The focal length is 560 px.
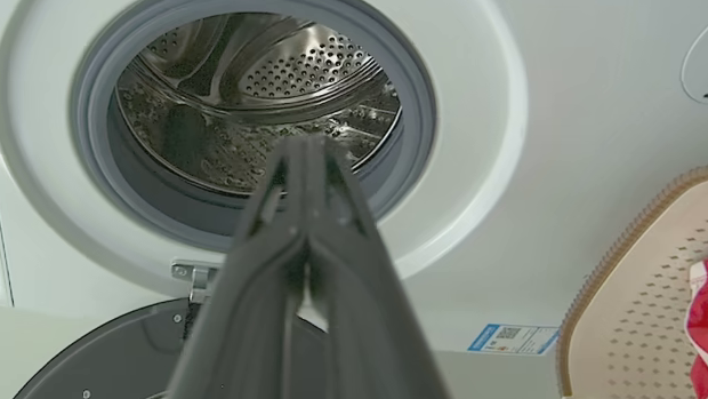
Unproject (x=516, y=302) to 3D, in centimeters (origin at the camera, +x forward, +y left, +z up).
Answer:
(73.7, -19.5, -12.3)

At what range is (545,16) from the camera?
0.44 m

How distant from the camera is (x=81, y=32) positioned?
422 mm

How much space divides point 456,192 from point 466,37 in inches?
7.27

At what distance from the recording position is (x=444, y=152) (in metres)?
0.56

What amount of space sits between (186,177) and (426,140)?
297 millimetres

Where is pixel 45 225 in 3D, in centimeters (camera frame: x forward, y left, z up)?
(56.1, 31.9, -2.8)

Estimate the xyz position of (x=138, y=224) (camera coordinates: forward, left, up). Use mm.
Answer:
(603, 235, -28)

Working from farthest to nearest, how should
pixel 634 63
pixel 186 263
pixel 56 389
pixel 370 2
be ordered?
pixel 186 263
pixel 56 389
pixel 634 63
pixel 370 2

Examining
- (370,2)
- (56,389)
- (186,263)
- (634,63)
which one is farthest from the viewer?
(186,263)

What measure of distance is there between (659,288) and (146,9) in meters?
0.53

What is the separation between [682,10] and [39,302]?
0.71 m

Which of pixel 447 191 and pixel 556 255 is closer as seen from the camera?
pixel 447 191

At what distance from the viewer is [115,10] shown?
41.3 cm

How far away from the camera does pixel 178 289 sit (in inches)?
26.36

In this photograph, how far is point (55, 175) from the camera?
0.53m

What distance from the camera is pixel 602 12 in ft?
1.47

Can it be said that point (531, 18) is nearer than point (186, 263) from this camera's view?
Yes

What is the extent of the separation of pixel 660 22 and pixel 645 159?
0.16 meters

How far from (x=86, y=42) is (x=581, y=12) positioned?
1.301 ft

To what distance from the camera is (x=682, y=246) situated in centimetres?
54.4

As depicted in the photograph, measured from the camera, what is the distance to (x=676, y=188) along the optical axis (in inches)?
19.16
